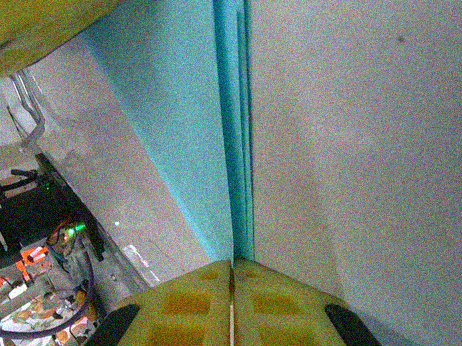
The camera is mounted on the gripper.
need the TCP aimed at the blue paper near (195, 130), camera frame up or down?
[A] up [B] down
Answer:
[A] up
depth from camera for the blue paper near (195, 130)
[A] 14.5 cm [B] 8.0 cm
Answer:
[B] 8.0 cm
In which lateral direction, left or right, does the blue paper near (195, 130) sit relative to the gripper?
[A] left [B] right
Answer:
[A] left
